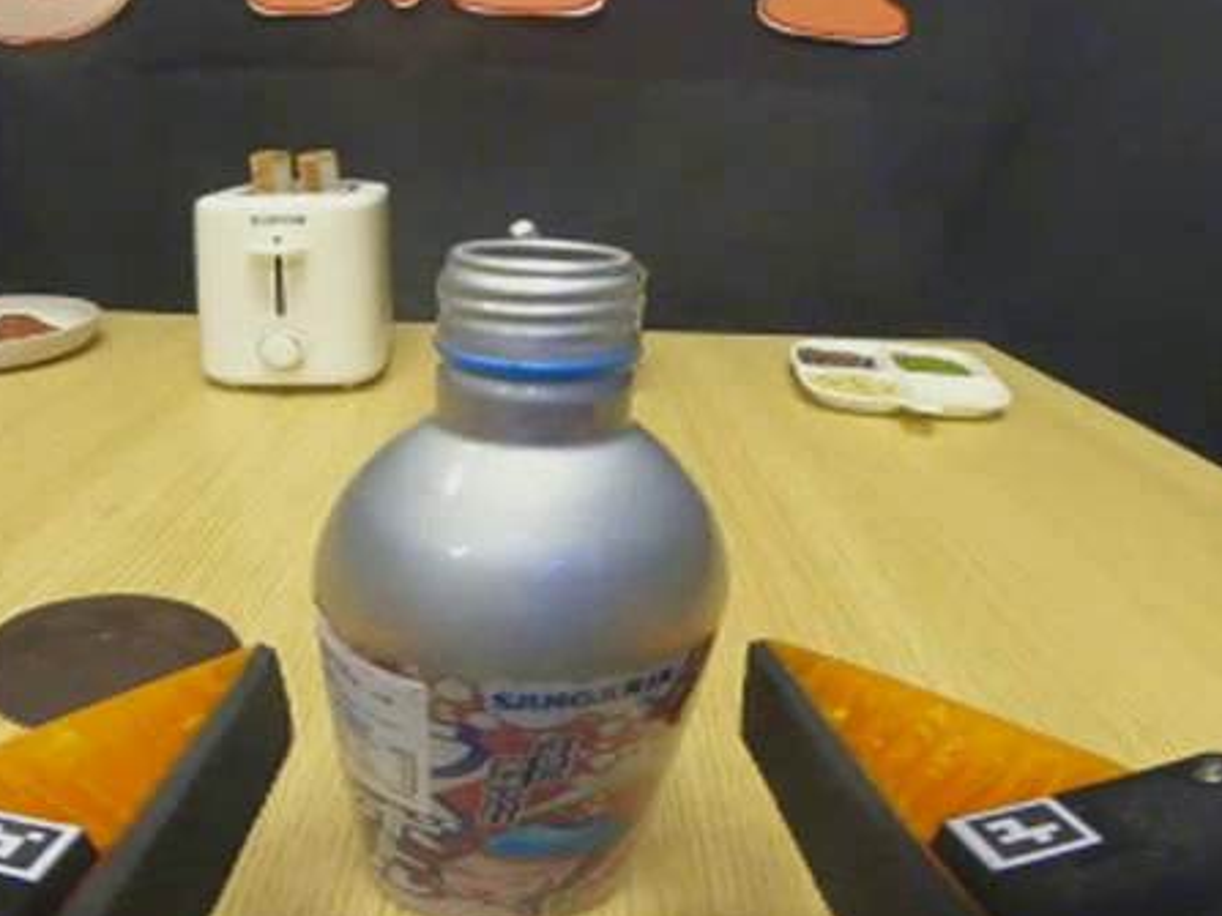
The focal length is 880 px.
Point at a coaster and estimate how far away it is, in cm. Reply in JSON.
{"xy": [99, 649], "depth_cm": 28.1}
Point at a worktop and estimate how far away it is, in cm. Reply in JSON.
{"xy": [1034, 567], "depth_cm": 34.0}
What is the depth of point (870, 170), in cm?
83.6
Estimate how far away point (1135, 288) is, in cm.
79.9
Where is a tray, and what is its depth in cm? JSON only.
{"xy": [900, 381], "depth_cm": 60.3}
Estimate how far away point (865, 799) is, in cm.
8.7
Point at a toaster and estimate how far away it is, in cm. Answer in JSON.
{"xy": [288, 280], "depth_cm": 61.8}
